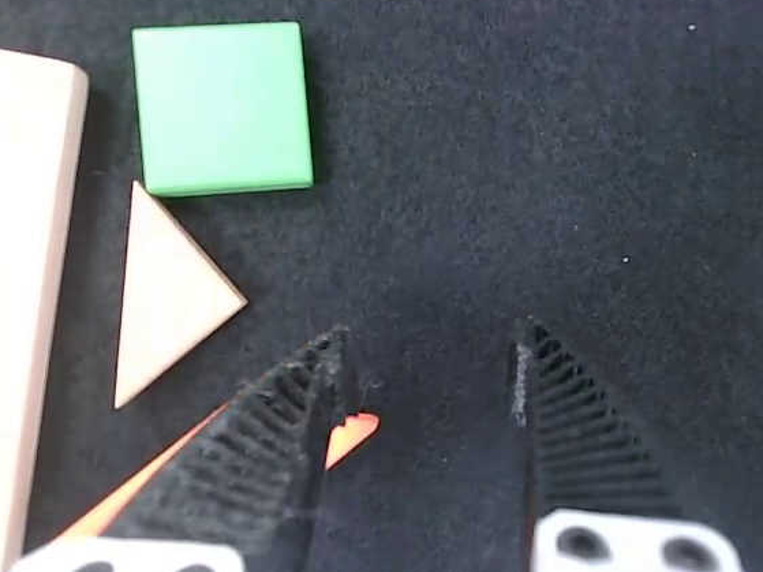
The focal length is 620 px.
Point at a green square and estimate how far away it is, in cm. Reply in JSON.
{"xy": [220, 89], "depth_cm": 13.6}
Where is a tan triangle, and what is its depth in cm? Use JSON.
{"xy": [178, 298], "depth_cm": 13.6}
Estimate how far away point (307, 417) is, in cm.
10.3
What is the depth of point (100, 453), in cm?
14.0
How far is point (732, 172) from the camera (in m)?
0.161
